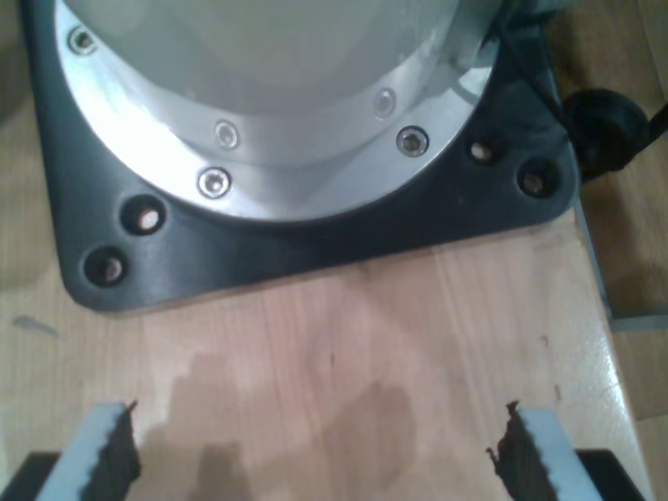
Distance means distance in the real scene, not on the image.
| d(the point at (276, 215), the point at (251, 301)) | 2.7 cm |
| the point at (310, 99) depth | 13.2 cm |
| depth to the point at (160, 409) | 17.4 cm |
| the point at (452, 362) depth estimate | 17.5 cm |
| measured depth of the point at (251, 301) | 17.8 cm |
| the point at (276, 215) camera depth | 16.5 cm |
